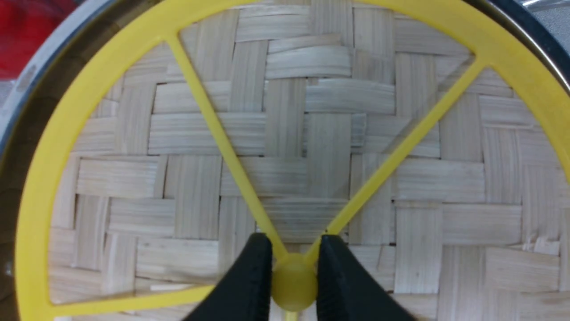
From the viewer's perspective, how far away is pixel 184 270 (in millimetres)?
129

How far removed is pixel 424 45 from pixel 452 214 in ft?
0.166

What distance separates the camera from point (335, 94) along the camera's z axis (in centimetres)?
11.8

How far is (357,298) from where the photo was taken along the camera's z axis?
0.082 meters

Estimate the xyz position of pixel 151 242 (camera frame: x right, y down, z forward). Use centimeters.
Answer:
(-4.4, 2.5, 13.0)

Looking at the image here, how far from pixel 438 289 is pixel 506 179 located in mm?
38

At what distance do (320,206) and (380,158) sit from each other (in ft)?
0.074

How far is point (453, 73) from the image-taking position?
11.9 cm

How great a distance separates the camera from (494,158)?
11.6 cm

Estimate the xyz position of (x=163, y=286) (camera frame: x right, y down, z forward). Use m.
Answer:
(-0.040, 0.039, 0.130)

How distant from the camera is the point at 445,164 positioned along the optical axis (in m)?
0.117

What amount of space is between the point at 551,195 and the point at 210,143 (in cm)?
10.4

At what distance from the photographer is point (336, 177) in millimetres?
116

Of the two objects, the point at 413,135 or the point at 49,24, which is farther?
the point at 49,24

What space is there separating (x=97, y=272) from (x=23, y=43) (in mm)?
106

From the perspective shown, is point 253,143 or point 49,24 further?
point 49,24

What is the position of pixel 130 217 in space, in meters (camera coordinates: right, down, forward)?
(-0.051, 0.017, 0.133)

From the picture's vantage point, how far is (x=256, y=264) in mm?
96

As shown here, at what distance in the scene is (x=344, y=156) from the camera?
117mm

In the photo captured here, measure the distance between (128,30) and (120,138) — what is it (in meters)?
0.038
